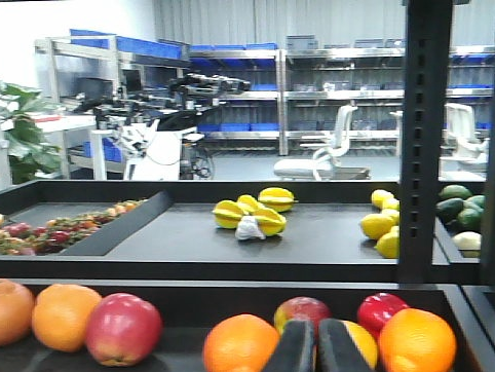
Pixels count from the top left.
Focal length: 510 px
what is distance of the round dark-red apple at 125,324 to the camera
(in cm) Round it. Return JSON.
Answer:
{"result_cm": 66}
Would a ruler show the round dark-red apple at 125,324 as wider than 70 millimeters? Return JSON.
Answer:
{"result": true}
